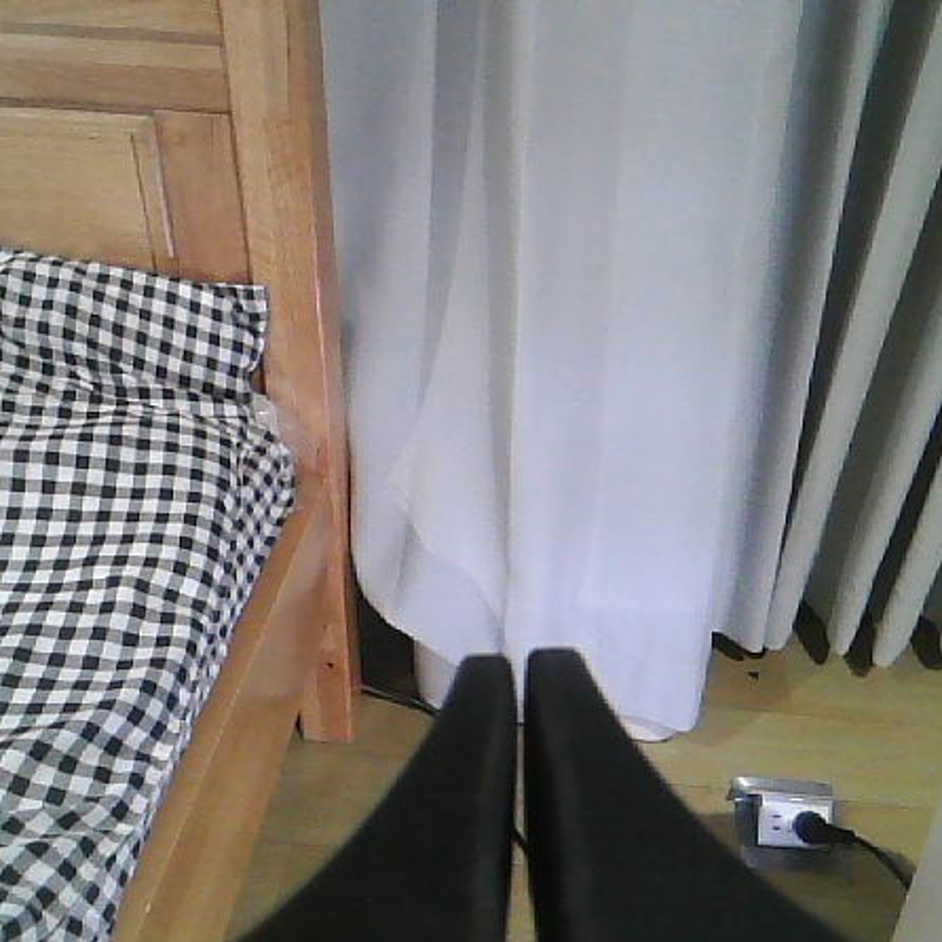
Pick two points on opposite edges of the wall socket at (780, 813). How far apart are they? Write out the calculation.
Physical size ≈ 7.6 cm
Edge pixels: (778, 845), (783, 780)
Size in pixels = √((783 − 778)² + (845 − 780)²) = 65 px
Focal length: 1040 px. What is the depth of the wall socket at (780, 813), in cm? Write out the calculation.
Distance from the camera = focal length × physical size / size in pixels = 1040 × 7.6 / 65 = 121.6 cm
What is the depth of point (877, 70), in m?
1.003
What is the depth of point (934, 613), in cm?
140.3
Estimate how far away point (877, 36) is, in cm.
96.1
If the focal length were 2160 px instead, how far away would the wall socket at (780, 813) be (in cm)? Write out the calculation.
Distance from the camera = focal length × physical size / size in pixels = 2160 × 7.6 / 65 = 252.6 cm
